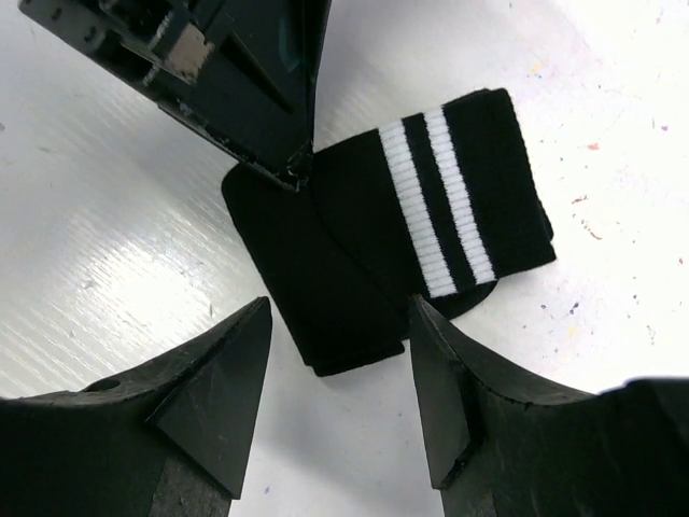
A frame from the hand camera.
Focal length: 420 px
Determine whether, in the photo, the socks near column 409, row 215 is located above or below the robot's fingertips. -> Above
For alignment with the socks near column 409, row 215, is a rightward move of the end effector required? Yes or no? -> Yes
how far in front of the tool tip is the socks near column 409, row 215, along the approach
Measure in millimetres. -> 42
